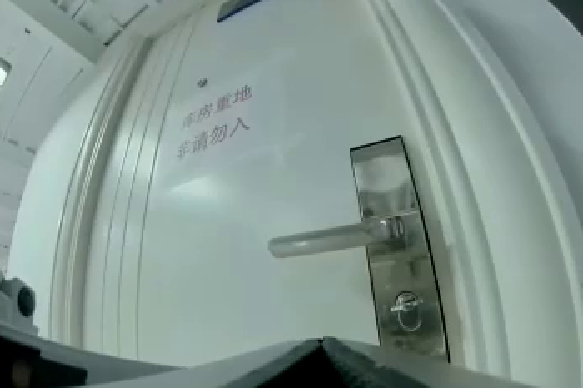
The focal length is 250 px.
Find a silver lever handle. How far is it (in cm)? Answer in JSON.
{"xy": [328, 238], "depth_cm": 23.5}
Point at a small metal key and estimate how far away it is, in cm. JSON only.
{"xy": [405, 310], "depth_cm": 23.6}
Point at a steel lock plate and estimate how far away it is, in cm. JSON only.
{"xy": [385, 182], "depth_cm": 28.4}
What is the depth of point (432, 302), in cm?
22.8
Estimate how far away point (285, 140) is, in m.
0.36
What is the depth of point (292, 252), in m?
0.24
